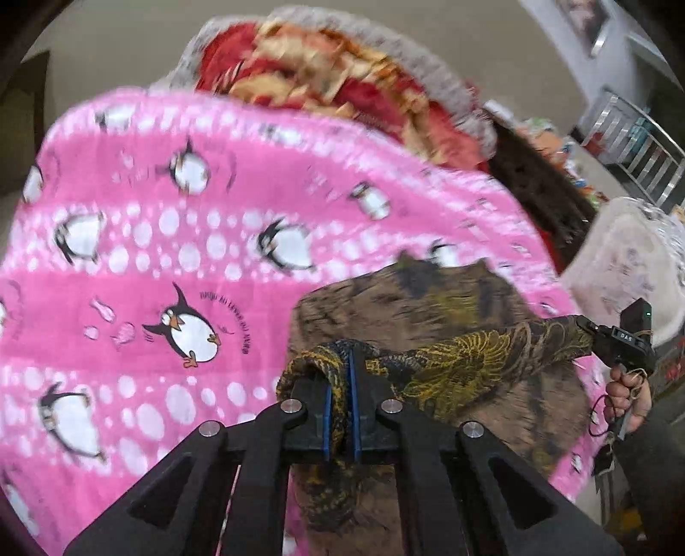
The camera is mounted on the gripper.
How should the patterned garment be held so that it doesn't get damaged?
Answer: Grip the fabric gently without yanking.
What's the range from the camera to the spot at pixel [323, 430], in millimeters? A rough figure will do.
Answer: 69 mm
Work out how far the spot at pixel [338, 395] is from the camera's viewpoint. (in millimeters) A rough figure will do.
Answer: 87 mm
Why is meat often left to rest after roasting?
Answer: So it keeps more of its juices.
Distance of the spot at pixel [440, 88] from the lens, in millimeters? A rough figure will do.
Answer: 750 mm
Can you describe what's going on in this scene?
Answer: A dark patterned garment lies on a bright bed cover printed with penguins, and two grippers are lifting parts of it. A hand on the right holds one of the grippers. Rumpled red and orange fabric is piled at the back, with a metal railing off to the right.
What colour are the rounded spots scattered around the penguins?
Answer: The spots are white or very pale pink.
